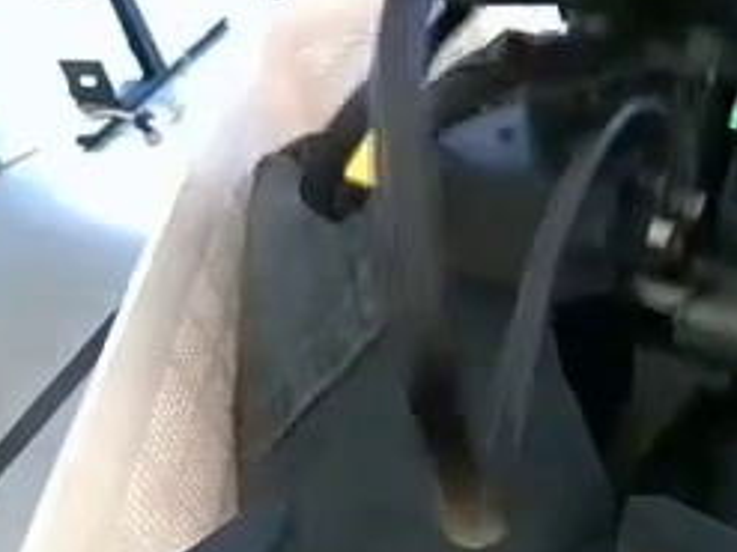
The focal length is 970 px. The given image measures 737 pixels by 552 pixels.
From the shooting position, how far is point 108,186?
3020mm

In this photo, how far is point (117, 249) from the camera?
105.60 inches

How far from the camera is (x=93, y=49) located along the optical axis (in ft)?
12.357

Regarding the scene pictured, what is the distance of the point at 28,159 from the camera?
337.7cm

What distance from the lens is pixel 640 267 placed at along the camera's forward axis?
0.886ft

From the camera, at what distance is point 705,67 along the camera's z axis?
0.260 meters

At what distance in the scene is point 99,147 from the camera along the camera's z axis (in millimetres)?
3285
